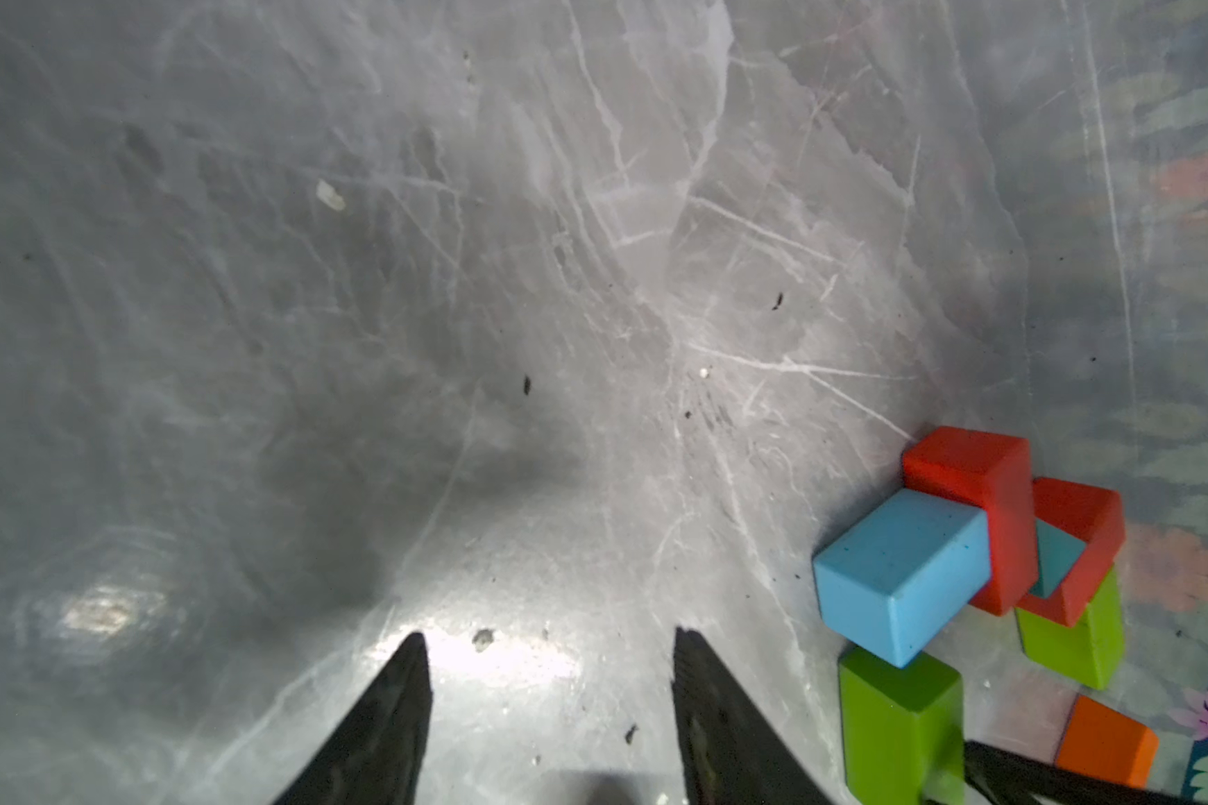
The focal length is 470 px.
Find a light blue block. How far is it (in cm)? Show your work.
Position in the image: (905, 566)
Opposite edges: (839, 633), (964, 505)
Apparent size = sqrt((964 - 839)^2 + (633 - 505)^2) = 179 px
Physical size ≈ 6.3 cm
Distance from the camera = focal length * physical size / apparent size = 470 * 6.3 / 179 = 16.5 cm
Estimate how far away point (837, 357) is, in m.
0.17
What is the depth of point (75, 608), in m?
0.09
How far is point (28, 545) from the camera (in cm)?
8.2
